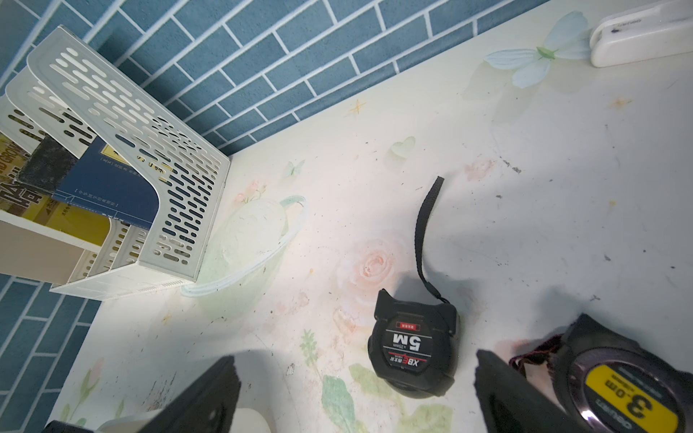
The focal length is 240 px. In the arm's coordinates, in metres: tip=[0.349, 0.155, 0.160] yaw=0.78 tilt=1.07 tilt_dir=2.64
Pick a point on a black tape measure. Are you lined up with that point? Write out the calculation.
Black tape measure: at (412, 341)
Where the gripper would land if it went straight down: (420, 372)
Gap right in the picture ≈ -0.003 m
Gap up in the picture ≈ 0.020 m
Picture right, in the arm's axes = (cos(yaw), sin(yaw)) = (cos(0.78), sin(0.78)) = (0.711, 0.703)
Picture up, in the arm's axes = (-sin(yaw), cos(yaw)) = (-0.703, 0.711)
Move = gap right * picture right + gap up * picture up = -0.003 * (0.711, 0.703) + 0.020 * (-0.703, 0.711) = (-0.016, 0.012) m
Goal = tip + move = (0.349, 0.155) + (-0.016, 0.012) = (0.333, 0.167) m
Length of the move = sqrt((-0.016)^2 + 0.012^2) = 0.02000 m
Lined up (within 0.02 m)? 0.02000 >= 0.02, so no
